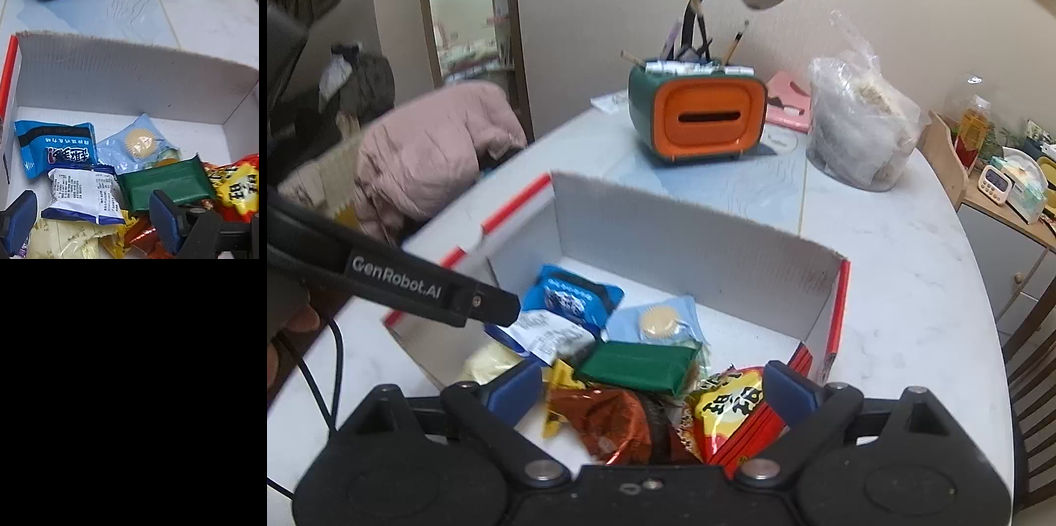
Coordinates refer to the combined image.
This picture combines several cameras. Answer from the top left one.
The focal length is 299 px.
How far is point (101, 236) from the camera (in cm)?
22.5
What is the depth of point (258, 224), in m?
0.083
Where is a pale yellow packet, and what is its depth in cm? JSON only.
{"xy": [65, 252], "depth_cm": 20.9}
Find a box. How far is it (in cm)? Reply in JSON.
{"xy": [136, 71], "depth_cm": 30.4}
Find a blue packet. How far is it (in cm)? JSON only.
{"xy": [53, 147], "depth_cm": 27.7}
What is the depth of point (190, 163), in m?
0.279
